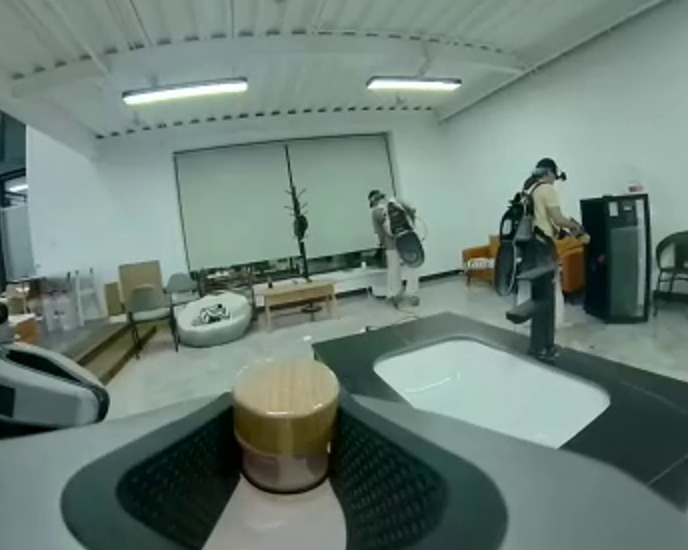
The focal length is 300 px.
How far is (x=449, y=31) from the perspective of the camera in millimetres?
2445

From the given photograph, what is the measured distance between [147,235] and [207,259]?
3.098 feet

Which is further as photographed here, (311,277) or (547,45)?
(311,277)

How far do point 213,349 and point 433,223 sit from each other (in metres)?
3.833

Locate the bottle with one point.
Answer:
[285,435]

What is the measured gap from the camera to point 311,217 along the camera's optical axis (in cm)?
453.0

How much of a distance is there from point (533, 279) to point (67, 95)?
3.856m

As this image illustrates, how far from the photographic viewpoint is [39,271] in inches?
120.80

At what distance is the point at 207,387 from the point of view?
2.123 m

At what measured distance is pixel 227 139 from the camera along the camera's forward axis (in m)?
3.887

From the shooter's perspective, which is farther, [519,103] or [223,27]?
[519,103]

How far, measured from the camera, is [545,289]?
1.937 ft

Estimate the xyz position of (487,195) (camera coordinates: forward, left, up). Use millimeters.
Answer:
(4392, -2198, 1182)

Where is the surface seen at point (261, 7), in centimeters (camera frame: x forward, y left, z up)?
(173.9, 56.2, 202.9)

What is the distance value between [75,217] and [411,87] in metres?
4.723

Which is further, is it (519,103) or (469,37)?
(519,103)

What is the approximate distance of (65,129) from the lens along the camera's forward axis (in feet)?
7.835

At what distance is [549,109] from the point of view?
10.085ft
